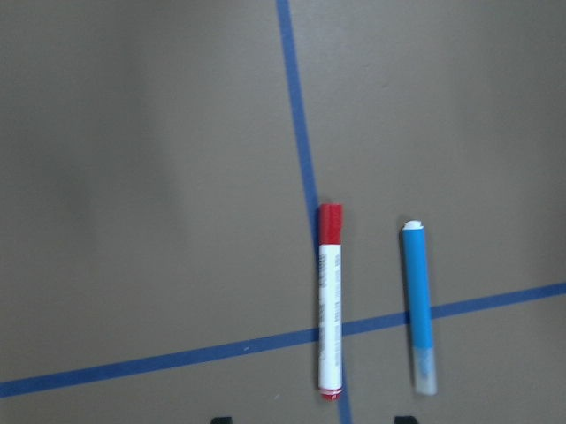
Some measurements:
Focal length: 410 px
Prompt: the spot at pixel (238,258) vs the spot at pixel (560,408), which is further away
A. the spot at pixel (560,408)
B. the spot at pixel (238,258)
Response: A.

